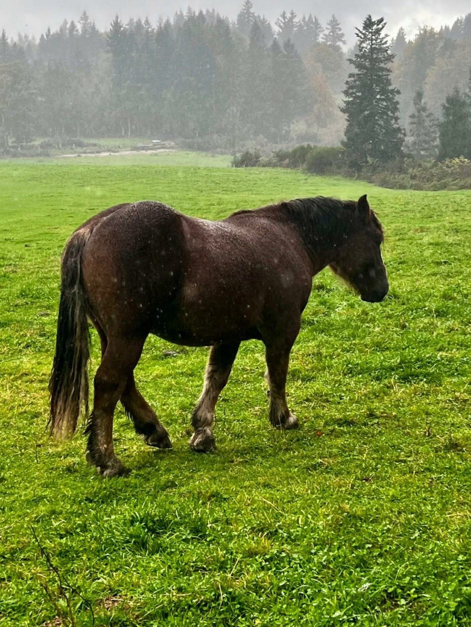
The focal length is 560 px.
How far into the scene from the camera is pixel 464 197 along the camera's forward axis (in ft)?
99.7

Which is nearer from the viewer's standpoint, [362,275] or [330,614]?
[330,614]

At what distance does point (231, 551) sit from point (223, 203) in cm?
2483

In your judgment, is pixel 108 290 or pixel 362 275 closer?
pixel 108 290

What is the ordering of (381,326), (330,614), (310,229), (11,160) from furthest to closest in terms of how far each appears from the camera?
(11,160) → (381,326) → (310,229) → (330,614)

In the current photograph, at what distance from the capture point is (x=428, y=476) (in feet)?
15.9

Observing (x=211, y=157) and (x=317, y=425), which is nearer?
(x=317, y=425)

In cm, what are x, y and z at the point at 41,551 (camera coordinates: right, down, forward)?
(-131, 161, 383)

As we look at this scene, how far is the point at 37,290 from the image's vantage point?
1302 centimetres

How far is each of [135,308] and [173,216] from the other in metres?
0.96

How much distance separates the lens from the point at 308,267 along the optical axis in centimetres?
667

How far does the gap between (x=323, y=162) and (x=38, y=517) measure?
49.8m

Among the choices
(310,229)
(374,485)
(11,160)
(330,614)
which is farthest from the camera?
(11,160)

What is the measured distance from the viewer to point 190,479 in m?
5.10

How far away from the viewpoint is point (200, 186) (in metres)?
37.3

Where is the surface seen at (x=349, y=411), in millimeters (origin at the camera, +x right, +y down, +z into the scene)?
(1343, 1158, 6691)

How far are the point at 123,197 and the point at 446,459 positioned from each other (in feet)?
97.4

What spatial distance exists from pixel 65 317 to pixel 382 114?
51.5 m

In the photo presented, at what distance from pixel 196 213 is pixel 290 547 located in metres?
21.4

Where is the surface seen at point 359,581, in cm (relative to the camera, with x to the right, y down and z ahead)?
(75, 162, 342)

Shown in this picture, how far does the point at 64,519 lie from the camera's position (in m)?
4.30

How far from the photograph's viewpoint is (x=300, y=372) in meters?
8.13

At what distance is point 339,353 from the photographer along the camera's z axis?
28.7 ft
